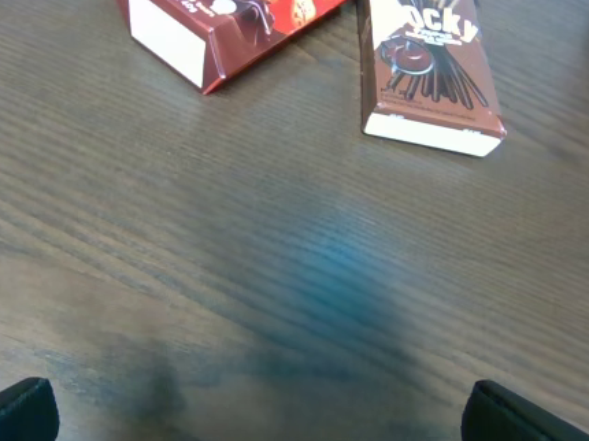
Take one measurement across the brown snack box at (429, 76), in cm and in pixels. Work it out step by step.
Real size: about 7.5 cm
Edges: (362, 79), (490, 74)
Size in the image = sqrt((490 - 362)^2 + (79 - 74)^2) = 128 px
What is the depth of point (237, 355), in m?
0.18
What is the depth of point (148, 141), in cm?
22.4
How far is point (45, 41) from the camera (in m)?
0.24
